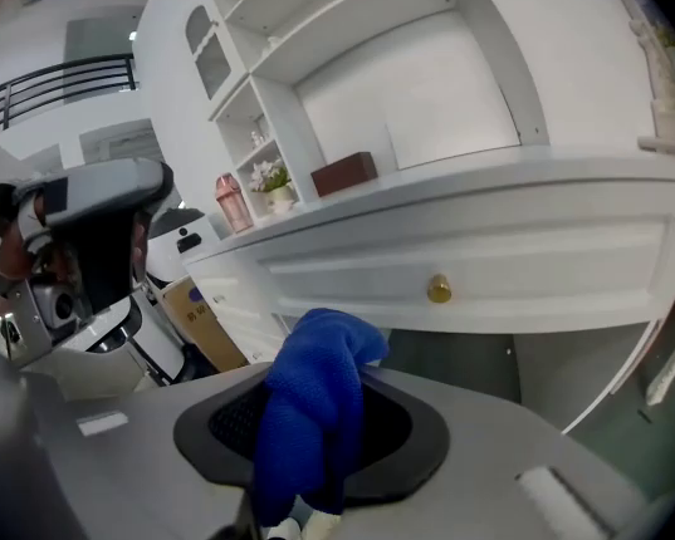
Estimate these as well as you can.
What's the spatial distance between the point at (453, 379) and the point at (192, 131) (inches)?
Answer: 83.4 inches
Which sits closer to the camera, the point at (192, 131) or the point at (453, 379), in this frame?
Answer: The point at (453, 379)
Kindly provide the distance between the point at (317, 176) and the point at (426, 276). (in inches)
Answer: 24.1 inches
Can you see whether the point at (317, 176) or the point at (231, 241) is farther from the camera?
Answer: The point at (317, 176)
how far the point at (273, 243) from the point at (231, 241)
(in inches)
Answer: 4.1 inches
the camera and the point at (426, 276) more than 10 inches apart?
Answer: No
